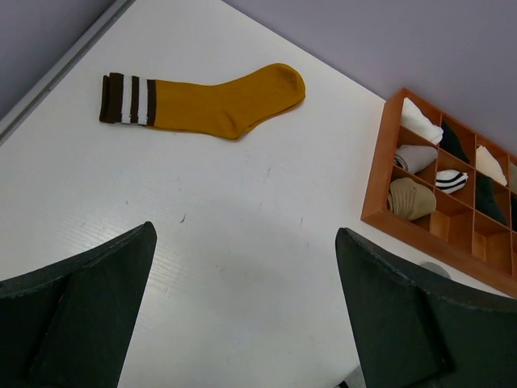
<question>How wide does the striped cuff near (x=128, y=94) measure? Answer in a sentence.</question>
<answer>The breadth of the striped cuff near (x=128, y=94) is about 66 mm.</answer>
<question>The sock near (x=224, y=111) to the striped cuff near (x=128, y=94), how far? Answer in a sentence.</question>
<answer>The distance from the sock near (x=224, y=111) to the striped cuff near (x=128, y=94) is 133 mm.</answer>
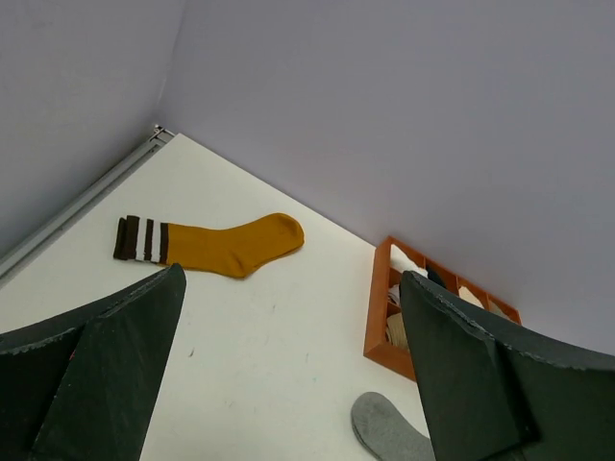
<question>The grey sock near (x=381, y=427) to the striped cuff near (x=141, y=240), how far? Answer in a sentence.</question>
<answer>The distance from the grey sock near (x=381, y=427) to the striped cuff near (x=141, y=240) is 427 mm.</answer>
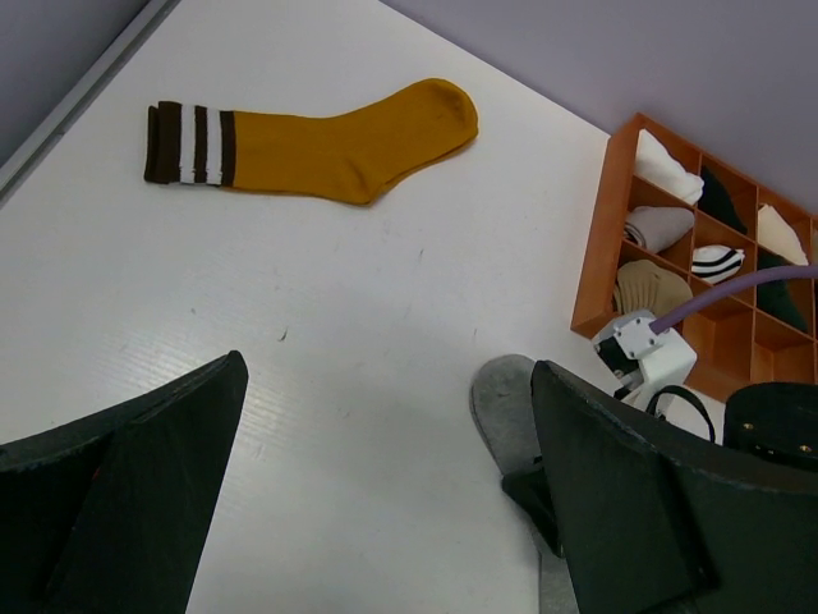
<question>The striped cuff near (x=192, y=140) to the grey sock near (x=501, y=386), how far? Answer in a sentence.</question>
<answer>The distance from the striped cuff near (x=192, y=140) to the grey sock near (x=501, y=386) is 333 mm.</answer>
